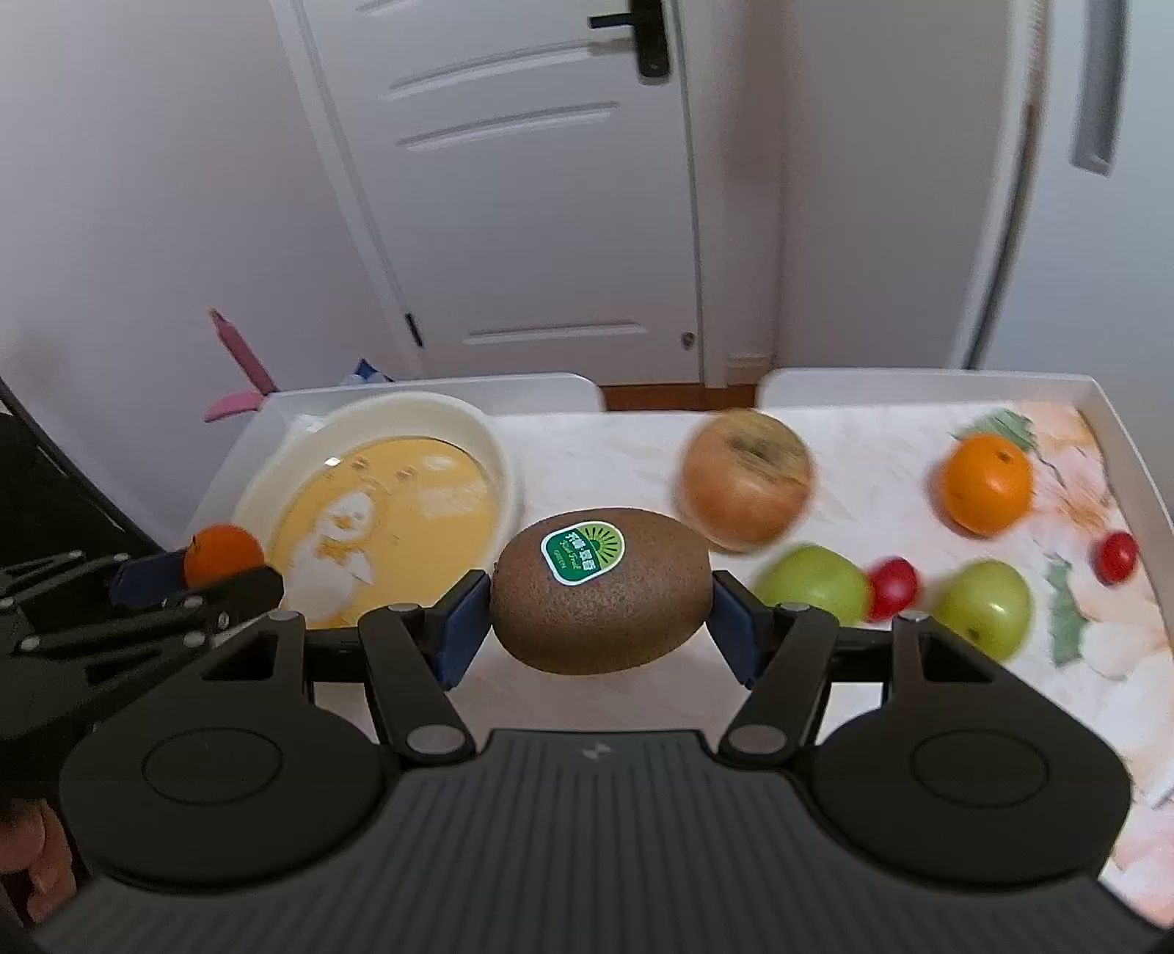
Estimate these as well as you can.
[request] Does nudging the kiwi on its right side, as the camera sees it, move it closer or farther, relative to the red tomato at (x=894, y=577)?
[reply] Farther.
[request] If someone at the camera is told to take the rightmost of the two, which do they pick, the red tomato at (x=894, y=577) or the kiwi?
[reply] The red tomato.
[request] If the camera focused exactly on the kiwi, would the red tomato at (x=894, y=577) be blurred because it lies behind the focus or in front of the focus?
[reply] Behind the focus.
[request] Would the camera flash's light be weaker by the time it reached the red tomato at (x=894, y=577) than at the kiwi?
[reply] Yes.
